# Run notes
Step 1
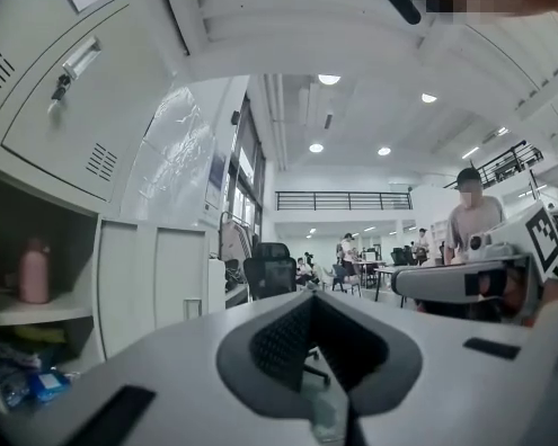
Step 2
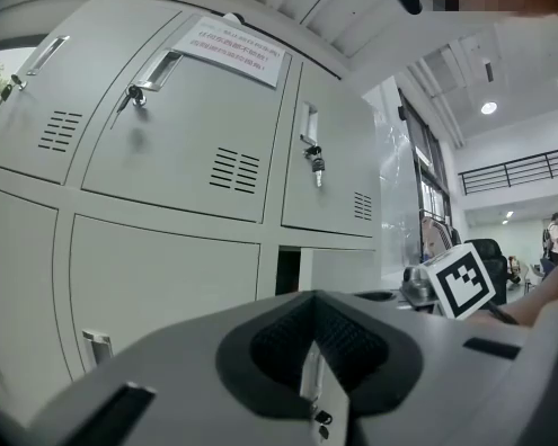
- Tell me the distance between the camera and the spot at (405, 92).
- about 8.2 feet
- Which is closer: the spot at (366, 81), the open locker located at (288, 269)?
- the open locker located at (288, 269)
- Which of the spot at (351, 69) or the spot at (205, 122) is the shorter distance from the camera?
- the spot at (205, 122)
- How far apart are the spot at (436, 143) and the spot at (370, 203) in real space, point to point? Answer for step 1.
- about 10.8 feet
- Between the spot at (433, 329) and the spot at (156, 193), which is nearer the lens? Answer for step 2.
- the spot at (433, 329)
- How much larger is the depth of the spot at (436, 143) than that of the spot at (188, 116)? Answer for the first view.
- about 10.8 feet
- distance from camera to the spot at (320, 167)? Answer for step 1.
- about 20.2 feet
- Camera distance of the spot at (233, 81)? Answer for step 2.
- about 0.8 feet
